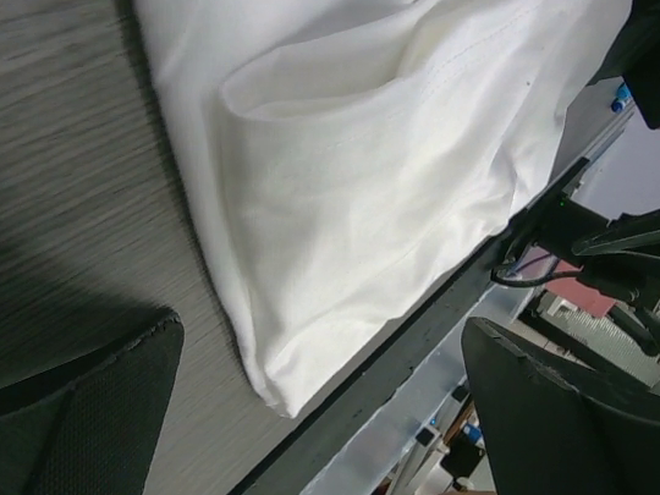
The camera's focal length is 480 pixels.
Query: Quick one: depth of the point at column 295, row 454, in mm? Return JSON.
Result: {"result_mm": 329}
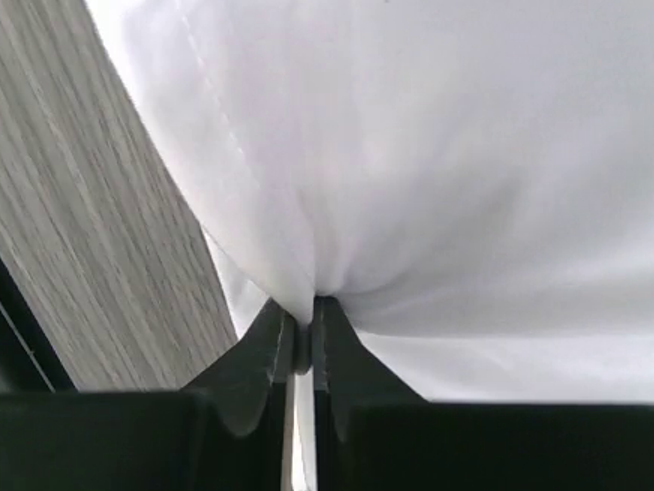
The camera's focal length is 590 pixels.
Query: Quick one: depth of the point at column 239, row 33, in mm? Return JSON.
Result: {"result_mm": 114}
